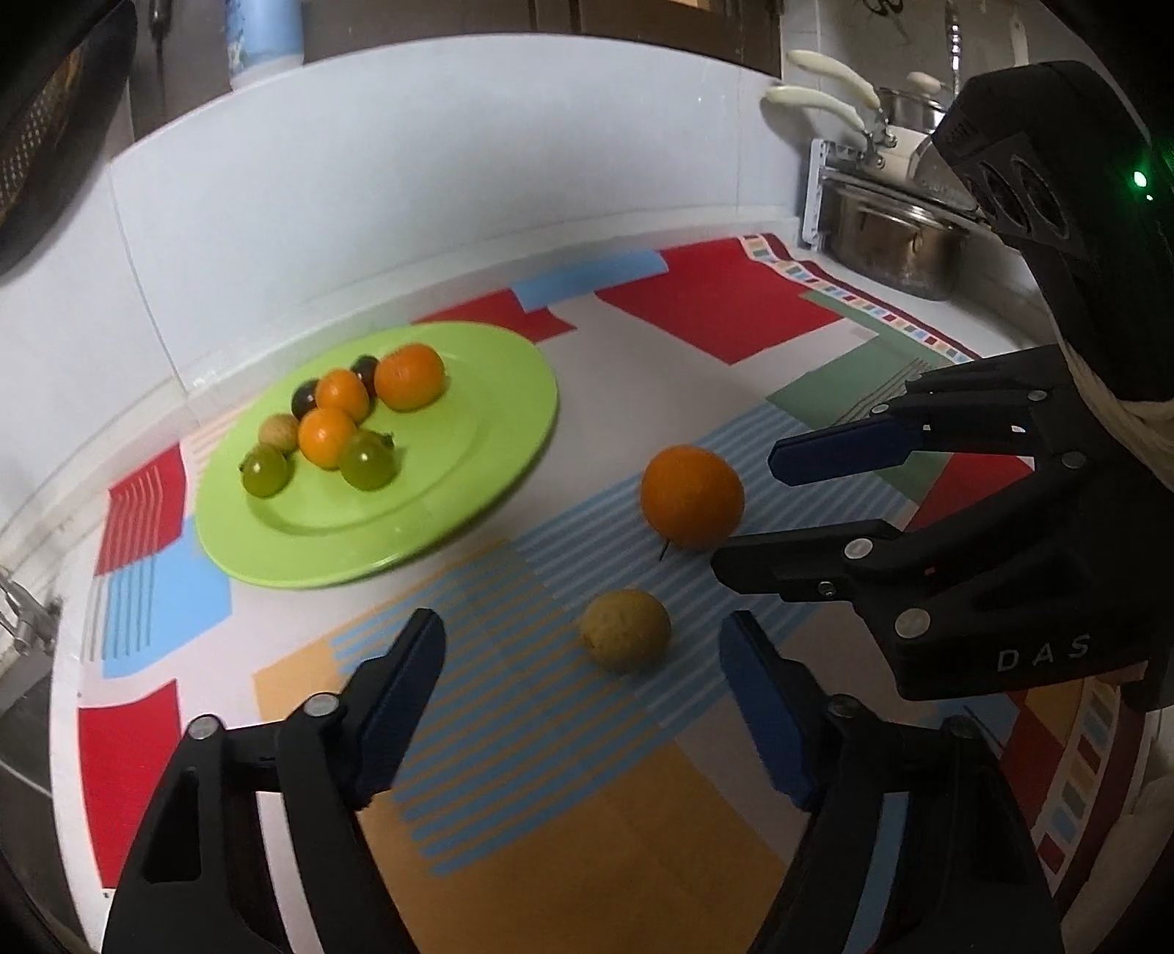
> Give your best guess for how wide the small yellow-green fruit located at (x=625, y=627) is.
2.8 cm
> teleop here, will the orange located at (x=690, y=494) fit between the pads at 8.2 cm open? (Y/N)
Y
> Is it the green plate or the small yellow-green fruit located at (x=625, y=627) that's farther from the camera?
the green plate
